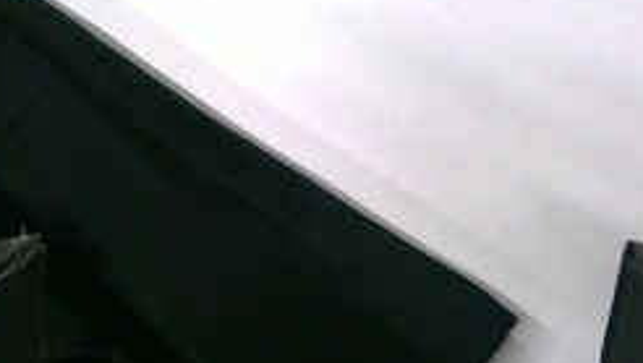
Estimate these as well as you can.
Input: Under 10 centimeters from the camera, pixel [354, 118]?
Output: nope
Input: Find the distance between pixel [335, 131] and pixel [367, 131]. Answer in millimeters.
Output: About 10 millimeters, straight-line.
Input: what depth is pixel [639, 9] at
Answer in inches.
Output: Close to 6.9 inches.
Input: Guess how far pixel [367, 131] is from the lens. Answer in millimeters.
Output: 178 millimeters.
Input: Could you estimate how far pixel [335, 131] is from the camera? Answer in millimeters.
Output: Depth: 181 millimeters.
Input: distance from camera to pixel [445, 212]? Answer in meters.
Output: The depth is 0.161 meters.
